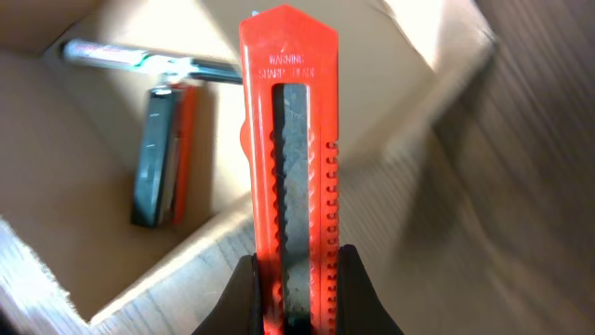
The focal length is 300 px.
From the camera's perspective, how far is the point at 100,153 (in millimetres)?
225

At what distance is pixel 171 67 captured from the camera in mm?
222

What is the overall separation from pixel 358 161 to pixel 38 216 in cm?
19.8

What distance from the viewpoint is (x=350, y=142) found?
0.222 meters

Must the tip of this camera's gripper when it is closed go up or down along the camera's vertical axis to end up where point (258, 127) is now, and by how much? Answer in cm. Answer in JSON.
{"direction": "up", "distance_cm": 4.3}

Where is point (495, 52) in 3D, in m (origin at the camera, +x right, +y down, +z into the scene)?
(0.137, -0.077, 0.204)

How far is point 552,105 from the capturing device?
0.674 ft

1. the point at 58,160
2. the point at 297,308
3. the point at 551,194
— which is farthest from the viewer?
the point at 551,194

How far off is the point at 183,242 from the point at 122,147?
9.0 centimetres

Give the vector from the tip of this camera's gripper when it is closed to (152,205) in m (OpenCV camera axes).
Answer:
(-0.095, -0.009, 0.106)

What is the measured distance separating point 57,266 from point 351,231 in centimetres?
18.3

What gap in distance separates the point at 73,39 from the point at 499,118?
32.1 cm

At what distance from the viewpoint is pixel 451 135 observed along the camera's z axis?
8.44 inches

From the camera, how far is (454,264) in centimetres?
22.7

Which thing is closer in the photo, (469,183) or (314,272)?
(314,272)

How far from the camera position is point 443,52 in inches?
8.14

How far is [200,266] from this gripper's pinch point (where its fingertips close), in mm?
177

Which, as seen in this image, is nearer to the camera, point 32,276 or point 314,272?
point 314,272

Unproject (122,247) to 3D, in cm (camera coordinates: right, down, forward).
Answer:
(-11.0, 5.1, 19.1)

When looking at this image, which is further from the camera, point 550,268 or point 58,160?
point 550,268

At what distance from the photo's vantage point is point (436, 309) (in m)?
0.234

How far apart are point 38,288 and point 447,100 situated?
1.225 feet

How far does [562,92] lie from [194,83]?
0.259m

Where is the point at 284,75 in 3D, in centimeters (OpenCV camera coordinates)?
(-0.2, -1.9, 6.3)

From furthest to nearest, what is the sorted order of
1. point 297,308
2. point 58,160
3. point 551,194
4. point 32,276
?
point 32,276 → point 551,194 → point 58,160 → point 297,308

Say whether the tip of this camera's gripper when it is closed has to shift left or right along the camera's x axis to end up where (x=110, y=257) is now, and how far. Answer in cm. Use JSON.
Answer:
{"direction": "left", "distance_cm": 11.1}

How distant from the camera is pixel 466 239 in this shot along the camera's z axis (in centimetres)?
22.4
